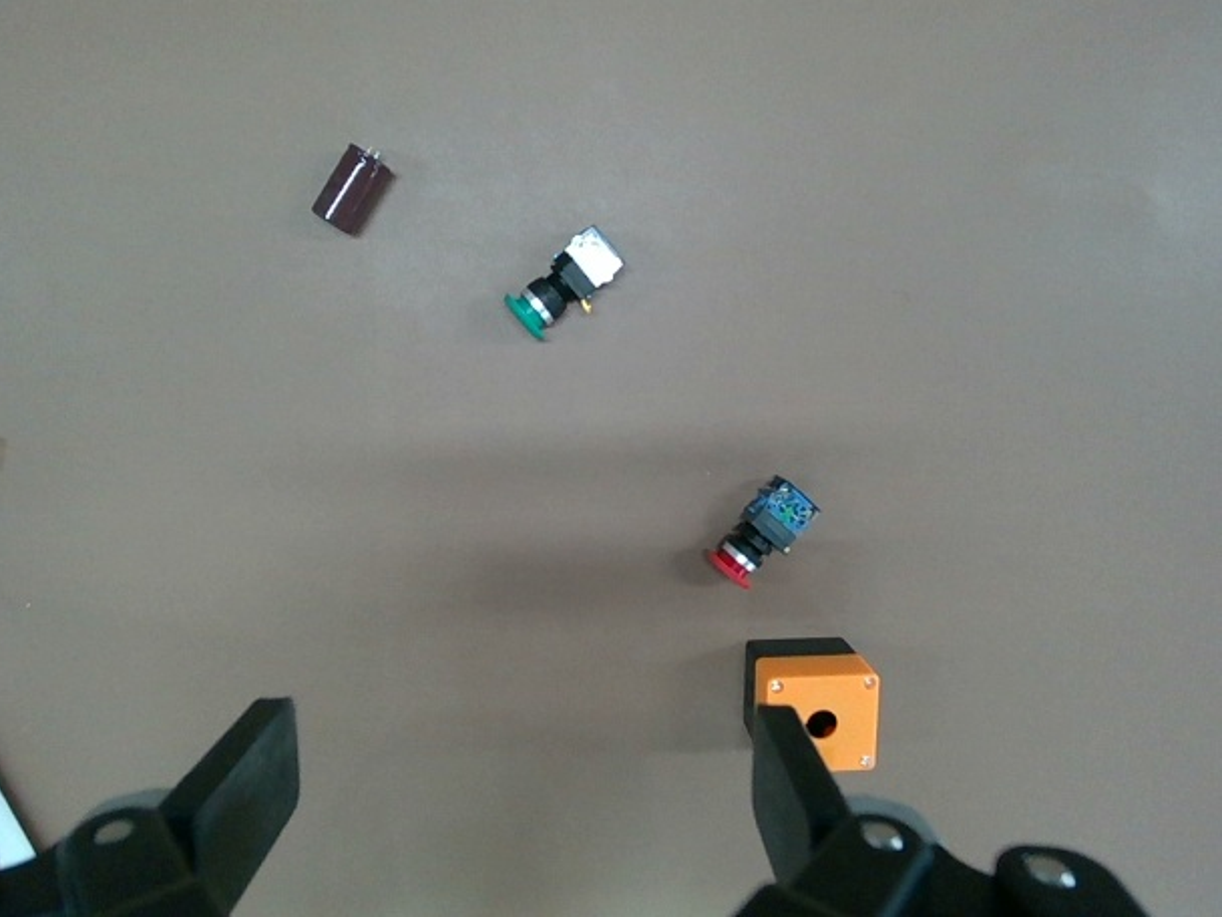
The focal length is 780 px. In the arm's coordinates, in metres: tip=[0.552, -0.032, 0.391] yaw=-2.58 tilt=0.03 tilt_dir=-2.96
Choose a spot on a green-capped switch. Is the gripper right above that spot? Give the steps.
Green-capped switch: pixel (563, 284)
Spot straight below the gripper: (549, 452)
Error right in the image ≈ 0.012 m
Error up in the image ≈ 0.115 m
Image right, in the arm's axes = (cos(yaw), sin(yaw)) = (cos(-2.58), sin(-2.58)) = (-0.846, -0.533)
Image up, in the arm's axes = (-sin(yaw), cos(yaw)) = (0.533, -0.846)
Move = error right × image right + error up × image up = 0.012 × (-0.846, -0.533) + 0.115 × (0.533, -0.846) = (0.051, -0.104) m
Goal = tip + move = (0.552, -0.032) + (0.051, -0.104) = (0.603, -0.136) m
Distance to move = √(0.051² + (-0.104)²) = 0.116 m
Lined up (within 0.02 m)? 0.116 ≥ 0.02, so no
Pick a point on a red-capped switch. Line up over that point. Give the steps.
Red-capped switch: pixel (764, 527)
Spot straight below the gripper: (549, 452)
Error right in the image ≈ 0.148 m
Error up in the image ≈ -0.052 m
Image right, in the arm's axes = (cos(yaw), sin(yaw)) = (cos(-2.58), sin(-2.58)) = (-0.846, -0.533)
Image up, in the arm's axes = (-sin(yaw), cos(yaw)) = (0.533, -0.846)
Move = error right × image right + error up × image up = 0.148 × (-0.846, -0.533) + (-0.052) × (0.533, -0.846) = (-0.153, -0.035) m
Goal = tip + move = (0.552, -0.032) + (-0.153, -0.035) = (0.399, -0.067) m
Distance to move = √((-0.153)² + (-0.035)²) = 0.157 m
Lined up before the move (within 0.02 m)? 0.157 ≥ 0.02, so no
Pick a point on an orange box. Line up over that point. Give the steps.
Orange box: pixel (821, 702)
Spot straight below the gripper: (549, 452)
Error right in the image ≈ 0.181 m
Error up in the image ≈ -0.166 m
Image right, in the arm's axes = (cos(yaw), sin(yaw)) = (cos(-2.58), sin(-2.58)) = (-0.846, -0.533)
Image up, in the arm's axes = (-sin(yaw), cos(yaw)) = (0.533, -0.846)
Move = error right × image right + error up × image up = 0.181 × (-0.846, -0.533) + (-0.166) × (0.533, -0.846) = (-0.242, 0.044) m
Goal = tip + move = (0.552, -0.032) + (-0.242, 0.044) = (0.310, 0.012) m
Distance to move = √((-0.242)² + 0.044²) = 0.246 m
Lined up before the move (within 0.02 m)? 0.246 ≥ 0.02, so no
